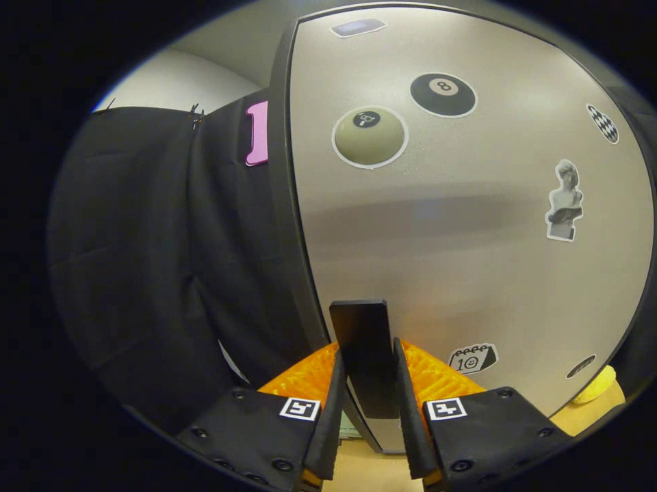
Question: i need the depth for the spot at pixel 418,376
Use a full sentence.
Answer: Seen from the camera, the spot at pixel 418,376 lies at a depth of 7.9 cm.

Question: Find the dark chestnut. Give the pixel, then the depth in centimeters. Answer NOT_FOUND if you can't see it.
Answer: NOT_FOUND

Question: Does the camera see the spot at pixel 376,372 at a greater distance than the spot at pixel 232,148? Answer yes or no.
Answer: No.

Question: Find a black handle. Give the pixel, then the depth in centimeters. Answer NOT_FOUND if you can't see it.
Answer: 361,342, 10.6 cm

